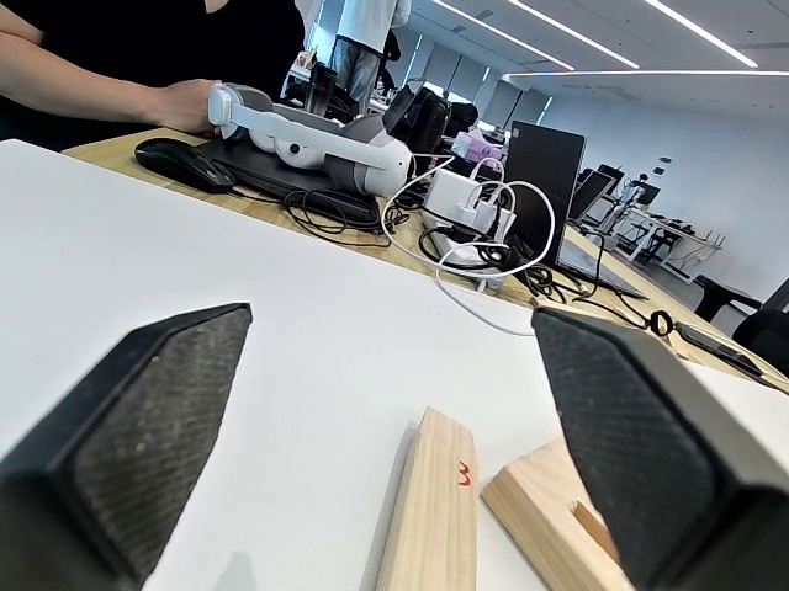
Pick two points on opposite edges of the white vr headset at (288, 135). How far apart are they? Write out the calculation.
Physical span ~ 27.7 cm
Edges: (208, 118), (409, 163)
Span in the image = sqrt((409 - 208)**2 + (163 - 118)**2) = 206 px
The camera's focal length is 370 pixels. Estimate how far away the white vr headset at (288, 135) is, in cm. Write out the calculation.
Distance = focal length * physical span / span in the image = 370 * 27.7 / 206 = 49.8 cm
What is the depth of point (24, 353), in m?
0.183
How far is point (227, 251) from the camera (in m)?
0.338
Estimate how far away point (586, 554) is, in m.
0.175
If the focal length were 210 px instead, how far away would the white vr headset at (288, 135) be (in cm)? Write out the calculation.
Distance = focal length * physical span / span in the image = 210 * 27.7 / 206 = 28.2 cm
